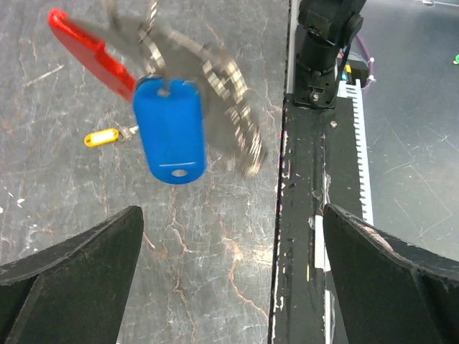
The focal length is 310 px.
Approach-axis distance from fingertips to the yellow-capped key at 102,138, please.
Around 0.239 metres to go.
Along the approach axis, how far is the black rail at 303,215 ahead of the jaws?
That'd be 0.138 metres.
What's the horizontal offset of the yellow-capped key at 102,138 from the tool tip in this view?
About 0.186 metres to the left, I think.
How much left-right adjustment before the fingers are lined up with the black rail at 303,215?
For the black rail at 303,215: 0.094 metres to the right.
